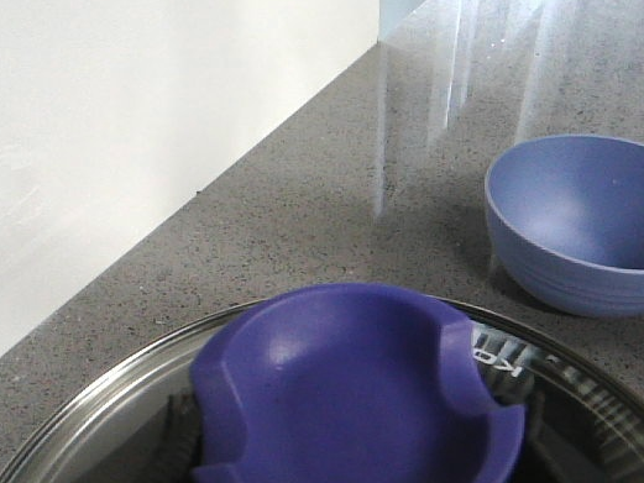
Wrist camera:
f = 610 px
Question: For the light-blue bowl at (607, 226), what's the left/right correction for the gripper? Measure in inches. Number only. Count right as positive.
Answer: 7.6

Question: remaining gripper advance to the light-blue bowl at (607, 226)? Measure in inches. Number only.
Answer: 12.9

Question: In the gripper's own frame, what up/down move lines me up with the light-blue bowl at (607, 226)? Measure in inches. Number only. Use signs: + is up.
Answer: -2.4

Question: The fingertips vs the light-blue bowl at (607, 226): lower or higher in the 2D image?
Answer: lower

